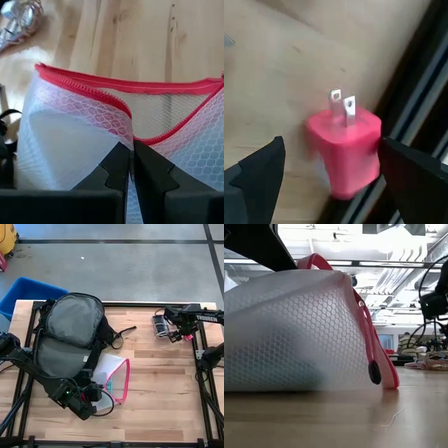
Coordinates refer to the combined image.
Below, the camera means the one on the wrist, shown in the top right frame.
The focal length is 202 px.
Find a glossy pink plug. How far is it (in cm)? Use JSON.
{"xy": [347, 149], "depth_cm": 9.8}
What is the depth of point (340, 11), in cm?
10.6
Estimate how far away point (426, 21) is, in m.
0.128
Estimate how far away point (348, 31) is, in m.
0.112
